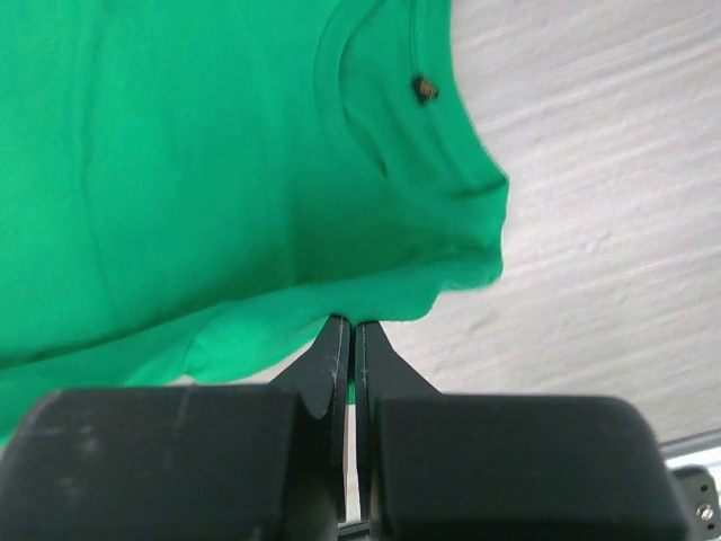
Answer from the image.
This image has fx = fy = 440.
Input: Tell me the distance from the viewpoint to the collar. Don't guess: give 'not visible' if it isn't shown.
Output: 29.4 centimeters
